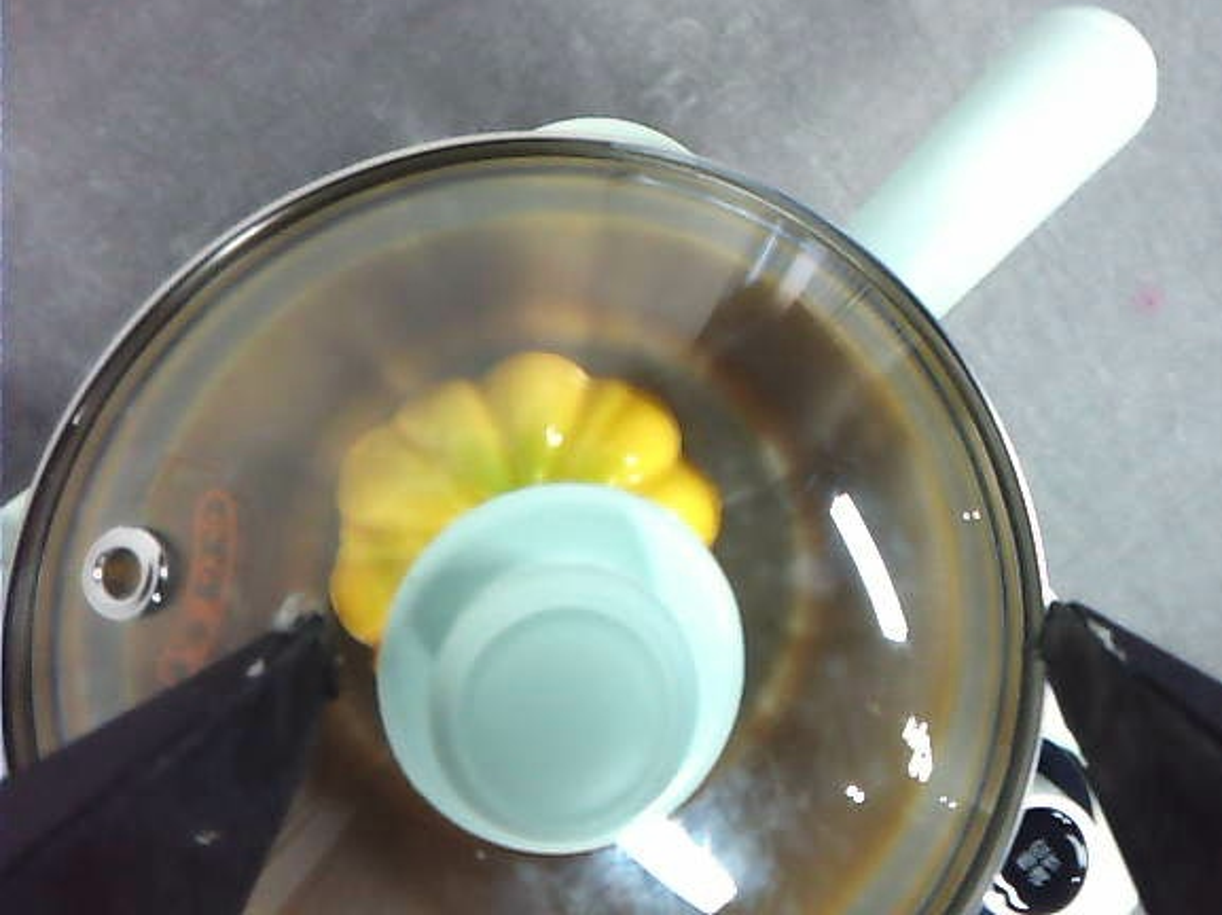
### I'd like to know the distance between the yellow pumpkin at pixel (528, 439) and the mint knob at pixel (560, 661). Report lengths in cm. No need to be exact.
5 centimeters

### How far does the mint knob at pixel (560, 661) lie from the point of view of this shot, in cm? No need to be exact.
11 centimeters

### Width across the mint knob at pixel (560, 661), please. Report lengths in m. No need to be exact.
0.04 meters

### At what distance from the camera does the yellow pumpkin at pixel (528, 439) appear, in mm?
150 millimeters

